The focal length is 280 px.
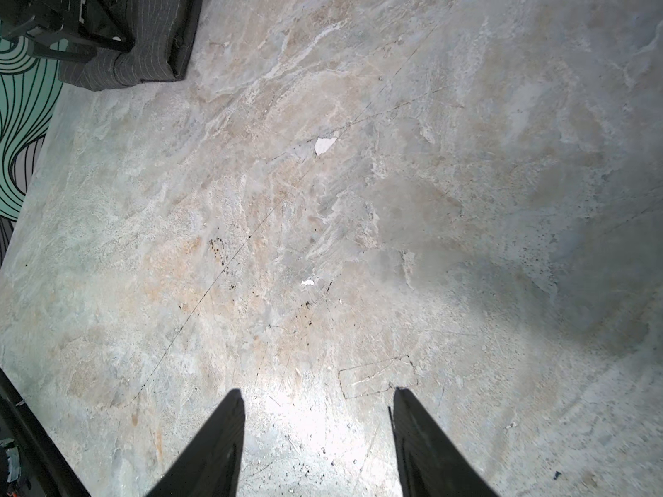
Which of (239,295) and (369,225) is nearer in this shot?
(369,225)

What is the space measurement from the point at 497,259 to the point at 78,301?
1.563 feet

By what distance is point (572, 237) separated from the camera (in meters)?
0.17

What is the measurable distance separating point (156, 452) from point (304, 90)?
1.171 ft

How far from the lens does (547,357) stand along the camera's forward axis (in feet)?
0.55

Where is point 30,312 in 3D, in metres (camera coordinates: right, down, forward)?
(-0.454, 0.091, 0.396)

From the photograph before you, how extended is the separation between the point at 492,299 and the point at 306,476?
0.582ft

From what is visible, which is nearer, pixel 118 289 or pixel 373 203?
pixel 373 203

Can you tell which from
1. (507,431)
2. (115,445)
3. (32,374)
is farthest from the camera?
(32,374)

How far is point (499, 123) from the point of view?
19.4cm

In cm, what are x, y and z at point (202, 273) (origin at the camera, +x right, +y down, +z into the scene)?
(-13.0, 2.3, 27.5)

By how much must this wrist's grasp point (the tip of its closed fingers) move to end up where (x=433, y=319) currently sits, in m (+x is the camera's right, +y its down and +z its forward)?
(0.074, -0.005, 0.097)

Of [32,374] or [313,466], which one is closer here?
[313,466]

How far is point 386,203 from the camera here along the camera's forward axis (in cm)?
21.5

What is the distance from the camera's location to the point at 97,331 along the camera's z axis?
32.8 cm

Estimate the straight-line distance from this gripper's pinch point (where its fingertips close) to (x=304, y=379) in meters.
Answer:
0.13

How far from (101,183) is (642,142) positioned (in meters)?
0.54

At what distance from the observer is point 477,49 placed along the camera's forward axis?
0.21m

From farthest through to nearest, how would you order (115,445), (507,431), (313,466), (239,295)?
(115,445)
(239,295)
(313,466)
(507,431)

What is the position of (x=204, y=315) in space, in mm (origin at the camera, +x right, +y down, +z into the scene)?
(-124, 62, 267)

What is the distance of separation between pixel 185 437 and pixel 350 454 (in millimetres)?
161

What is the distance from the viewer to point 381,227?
0.21 metres

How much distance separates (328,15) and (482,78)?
6.17 inches

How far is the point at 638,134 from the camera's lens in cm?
16.7

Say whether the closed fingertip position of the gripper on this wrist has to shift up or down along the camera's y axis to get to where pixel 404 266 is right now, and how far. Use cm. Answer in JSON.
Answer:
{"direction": "up", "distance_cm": 3.8}

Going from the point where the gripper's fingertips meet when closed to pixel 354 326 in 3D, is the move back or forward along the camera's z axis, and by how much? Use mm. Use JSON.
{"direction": "forward", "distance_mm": 116}

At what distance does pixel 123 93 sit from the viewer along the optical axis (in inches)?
15.17
